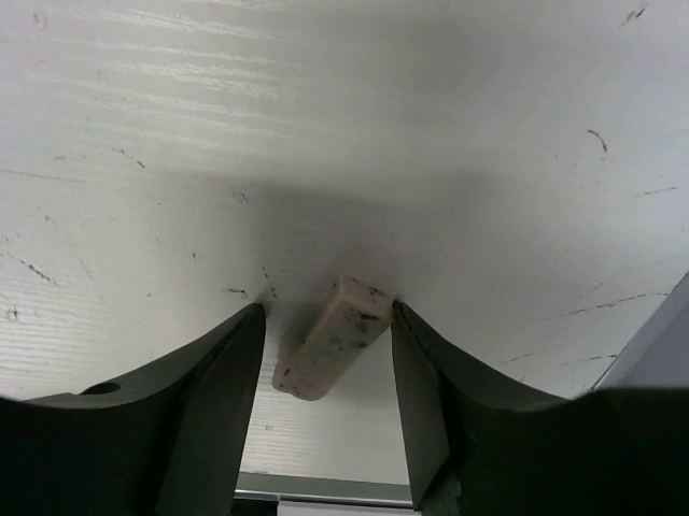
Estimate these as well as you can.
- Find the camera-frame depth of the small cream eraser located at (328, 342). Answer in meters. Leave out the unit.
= 0.142
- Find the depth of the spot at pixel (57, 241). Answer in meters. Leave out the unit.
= 0.128
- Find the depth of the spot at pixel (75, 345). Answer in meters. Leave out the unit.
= 0.159
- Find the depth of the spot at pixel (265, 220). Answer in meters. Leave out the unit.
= 0.124
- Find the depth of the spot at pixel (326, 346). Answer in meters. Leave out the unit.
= 0.143
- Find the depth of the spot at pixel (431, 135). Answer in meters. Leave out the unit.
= 0.107
